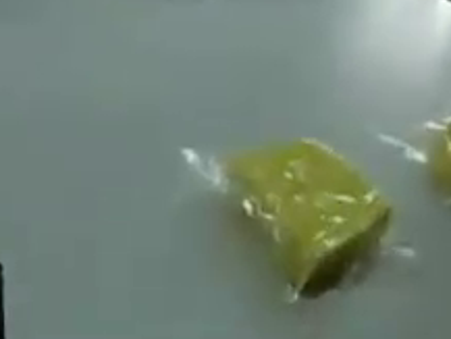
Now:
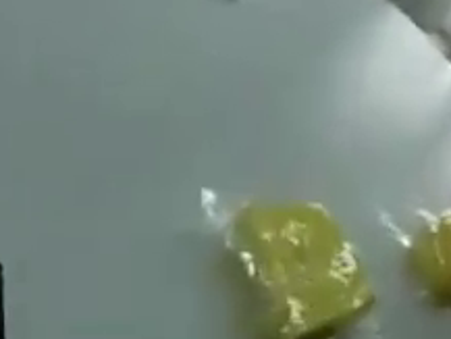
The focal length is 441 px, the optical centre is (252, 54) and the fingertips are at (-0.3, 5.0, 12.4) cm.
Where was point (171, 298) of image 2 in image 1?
[181, 257]
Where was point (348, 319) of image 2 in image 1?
[367, 238]
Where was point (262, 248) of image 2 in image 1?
[256, 187]
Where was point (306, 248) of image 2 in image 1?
[303, 180]
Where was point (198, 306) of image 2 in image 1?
[210, 260]
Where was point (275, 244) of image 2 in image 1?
[268, 181]
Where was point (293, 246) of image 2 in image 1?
[288, 180]
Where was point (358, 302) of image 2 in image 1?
[373, 218]
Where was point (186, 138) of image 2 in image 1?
[172, 119]
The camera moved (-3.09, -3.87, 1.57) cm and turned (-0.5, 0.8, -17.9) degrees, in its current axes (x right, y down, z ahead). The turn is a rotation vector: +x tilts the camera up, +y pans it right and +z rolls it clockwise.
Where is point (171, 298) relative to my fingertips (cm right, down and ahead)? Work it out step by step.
Same point in image 1: (181, 257)
Lens distortion: too large to triangulate
Depth ≈ 22.2 cm
Right of the camera ≈ -4.7 cm
Down from the camera ≈ 13.9 cm
From the fingertips = (right, down, depth) - fingertips = (-4.7, 13.9, 22.2) - (-0.3, 5.0, 12.4) = (-4.4, 8.9, 9.8) cm
Between the fingers? no
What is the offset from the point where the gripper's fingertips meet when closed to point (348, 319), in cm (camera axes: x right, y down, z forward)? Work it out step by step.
Same point in image 1: (367, 238)
Lens distortion: too large to triangulate
Depth ≈ 22.7 cm
Right of the camera ≈ 5.8 cm
Down from the camera ≈ 15.9 cm
From the fingertips = (right, down, depth) - fingertips = (5.8, 15.9, 22.7) - (-0.3, 5.0, 12.4) = (6.1, 10.9, 10.3) cm
Between the fingers? no
